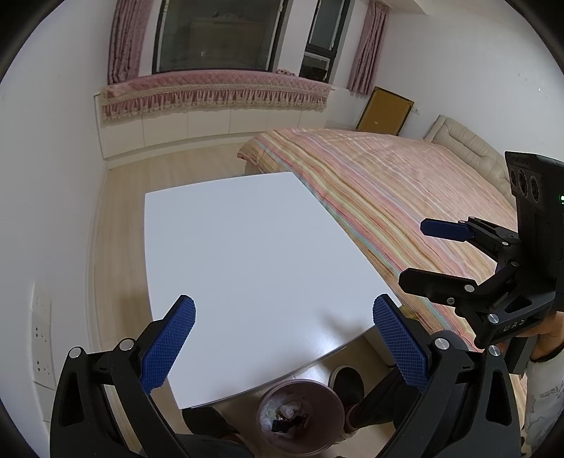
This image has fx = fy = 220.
1. Say how much deeper the spot at x=173, y=279 sits than the spot at x=178, y=387.
9.2 cm
2. Which object has the greater depth, the spot at x=433, y=98 or the white table at x=246, y=246?
The spot at x=433, y=98
3. Give me the range from the camera to the spot at x=259, y=192.
43.5 cm
